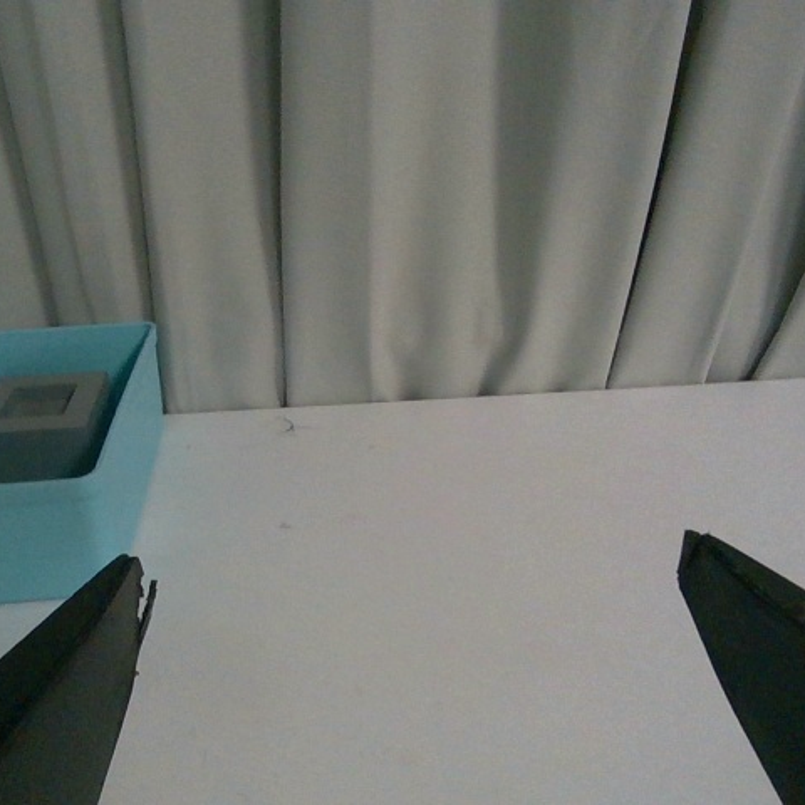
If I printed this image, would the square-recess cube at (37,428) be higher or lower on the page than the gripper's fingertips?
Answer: Higher.
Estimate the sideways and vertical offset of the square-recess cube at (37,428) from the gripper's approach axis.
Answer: Left 21.8 centimeters / down 17.9 centimeters.
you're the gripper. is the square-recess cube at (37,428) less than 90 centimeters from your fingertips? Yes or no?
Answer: Yes.
